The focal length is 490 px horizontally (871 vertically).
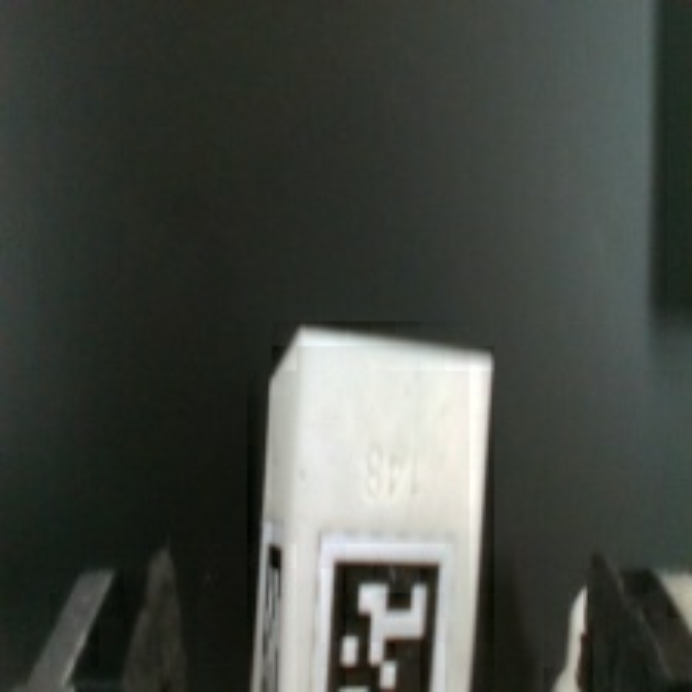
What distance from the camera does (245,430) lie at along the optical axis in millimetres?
110

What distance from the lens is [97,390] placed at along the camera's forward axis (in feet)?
0.330

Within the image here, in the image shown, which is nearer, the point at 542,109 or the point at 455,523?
the point at 455,523

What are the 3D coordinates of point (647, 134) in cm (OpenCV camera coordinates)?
(8.4, -3.3, 13.8)

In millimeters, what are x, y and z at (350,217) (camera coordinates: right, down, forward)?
(0, -16, 114)

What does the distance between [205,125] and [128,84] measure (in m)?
0.015

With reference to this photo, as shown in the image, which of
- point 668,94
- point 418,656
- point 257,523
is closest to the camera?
point 418,656

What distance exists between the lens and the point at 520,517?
134 mm

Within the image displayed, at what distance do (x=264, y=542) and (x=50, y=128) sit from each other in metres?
0.064

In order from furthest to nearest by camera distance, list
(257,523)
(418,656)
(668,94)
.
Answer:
1. (668,94)
2. (257,523)
3. (418,656)

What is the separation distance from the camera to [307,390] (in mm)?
78

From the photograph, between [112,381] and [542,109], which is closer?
[112,381]

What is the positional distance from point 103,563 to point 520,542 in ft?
0.340

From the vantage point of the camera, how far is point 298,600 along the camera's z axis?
0.080m

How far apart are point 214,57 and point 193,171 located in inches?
0.56

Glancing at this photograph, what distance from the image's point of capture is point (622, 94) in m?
0.135

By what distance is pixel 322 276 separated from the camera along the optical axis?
11.3cm

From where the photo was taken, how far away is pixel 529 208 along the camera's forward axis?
0.128 meters

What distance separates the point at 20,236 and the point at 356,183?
0.226ft

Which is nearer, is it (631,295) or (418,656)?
(418,656)

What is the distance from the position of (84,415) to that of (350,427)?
0.190 feet

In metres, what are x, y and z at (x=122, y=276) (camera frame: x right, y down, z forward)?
(-0.047, -0.007, 0.101)

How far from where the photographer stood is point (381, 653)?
85mm
